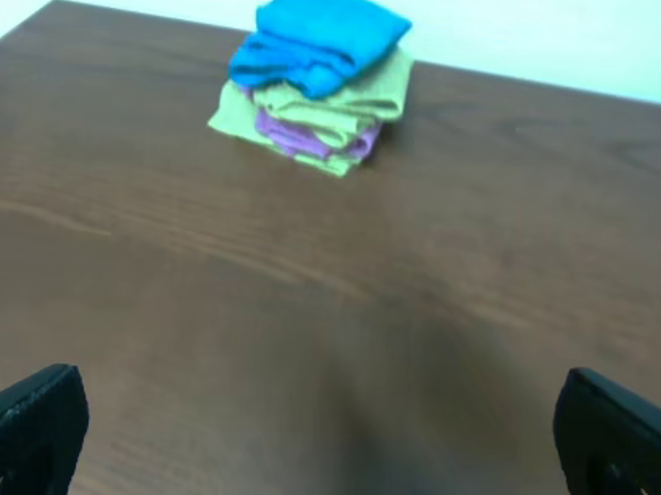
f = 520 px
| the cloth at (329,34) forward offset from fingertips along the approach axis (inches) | 15 |
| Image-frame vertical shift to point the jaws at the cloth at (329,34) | up |
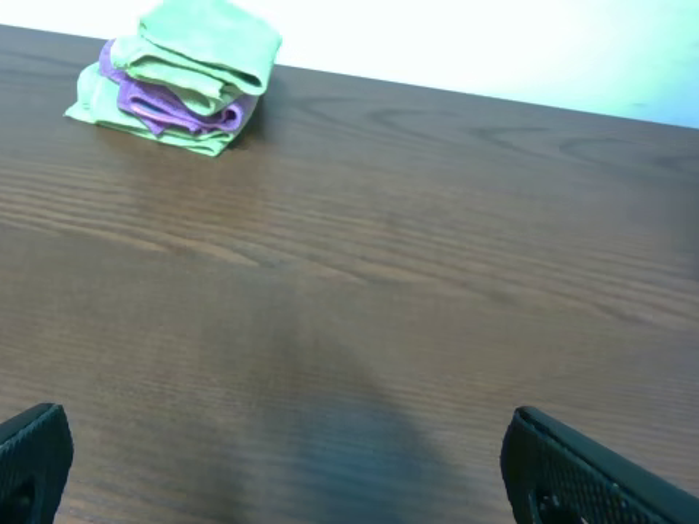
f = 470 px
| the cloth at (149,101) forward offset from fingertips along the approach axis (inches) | 13 |
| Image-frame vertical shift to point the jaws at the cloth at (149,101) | up |
